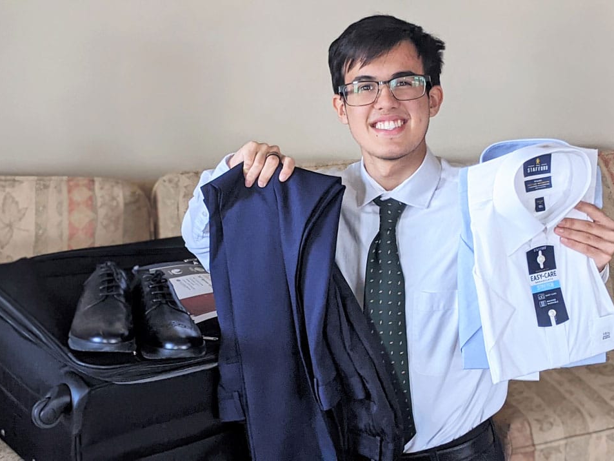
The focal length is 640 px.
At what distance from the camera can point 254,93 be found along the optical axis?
6.69 feet

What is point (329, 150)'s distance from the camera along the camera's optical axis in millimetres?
2135

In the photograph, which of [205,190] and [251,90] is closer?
[205,190]

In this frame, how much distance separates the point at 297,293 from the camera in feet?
3.61

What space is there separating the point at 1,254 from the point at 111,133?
496 mm

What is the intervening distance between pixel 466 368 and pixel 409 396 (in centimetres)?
13

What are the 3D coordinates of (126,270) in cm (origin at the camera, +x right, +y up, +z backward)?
(-40, -9, -142)

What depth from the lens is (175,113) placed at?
6.51ft

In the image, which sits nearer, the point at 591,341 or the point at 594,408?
the point at 591,341

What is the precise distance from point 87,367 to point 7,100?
110 centimetres

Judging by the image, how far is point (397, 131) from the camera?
3.94ft

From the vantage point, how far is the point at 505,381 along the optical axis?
49.0 inches

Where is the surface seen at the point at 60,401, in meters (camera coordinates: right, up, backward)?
(-0.38, -0.27, -0.99)

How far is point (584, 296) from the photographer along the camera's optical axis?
1.17 m

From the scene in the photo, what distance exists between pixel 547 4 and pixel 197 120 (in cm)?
126

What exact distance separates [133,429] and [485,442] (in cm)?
70

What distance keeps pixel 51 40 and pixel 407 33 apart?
1.11 metres

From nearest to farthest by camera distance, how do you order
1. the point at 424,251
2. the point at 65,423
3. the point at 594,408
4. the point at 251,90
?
the point at 65,423 → the point at 424,251 → the point at 594,408 → the point at 251,90

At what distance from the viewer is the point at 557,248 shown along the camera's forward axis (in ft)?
3.84

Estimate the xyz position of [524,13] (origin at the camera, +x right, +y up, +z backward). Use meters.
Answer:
(0.75, 0.74, -2.19)

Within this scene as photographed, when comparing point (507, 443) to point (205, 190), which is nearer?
point (205, 190)

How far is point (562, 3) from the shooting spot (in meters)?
2.20

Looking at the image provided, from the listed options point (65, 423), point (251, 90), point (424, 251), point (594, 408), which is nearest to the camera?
point (65, 423)
